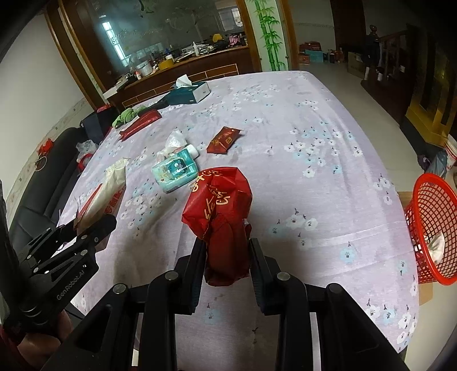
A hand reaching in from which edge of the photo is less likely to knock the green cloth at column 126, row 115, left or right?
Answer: right
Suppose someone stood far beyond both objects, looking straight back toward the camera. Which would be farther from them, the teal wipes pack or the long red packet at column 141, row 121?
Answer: the teal wipes pack
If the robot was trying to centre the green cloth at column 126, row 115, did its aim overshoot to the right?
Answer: yes
